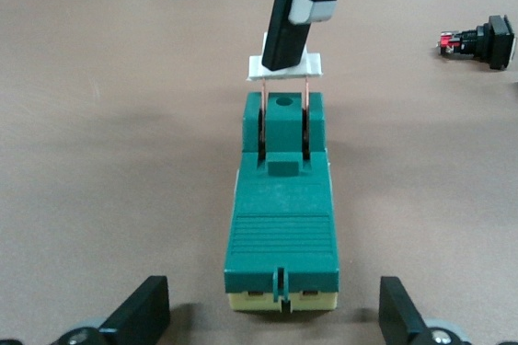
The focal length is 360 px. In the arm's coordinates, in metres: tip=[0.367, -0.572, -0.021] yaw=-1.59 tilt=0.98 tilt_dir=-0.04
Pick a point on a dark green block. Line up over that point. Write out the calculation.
Dark green block: at (281, 224)
Spot straight below the gripper: (274, 297)
Gap right in the image ≈ 0.004 m
Gap up in the image ≈ 0.009 m
Image right, in the arm's axes = (cos(yaw), sin(yaw)) = (cos(-1.59), sin(-1.59)) = (-0.019, -1.000)
Image up, in the arm's axes = (-sin(yaw), cos(yaw)) = (1.000, -0.019)
Move = gap right * image right + gap up * image up = 0.004 * (-0.019, -1.000) + 0.009 * (1.000, -0.019) = (0.009, -0.004) m
Target = tip + move = (0.367, -0.572) + (0.009, -0.004) = (0.376, -0.576) m
Length of the move = sqrt(0.009^2 + (-0.004)^2) = 0.010 m
Lined up before the move (within 0.02 m)? 0.010 < 0.02, so yes
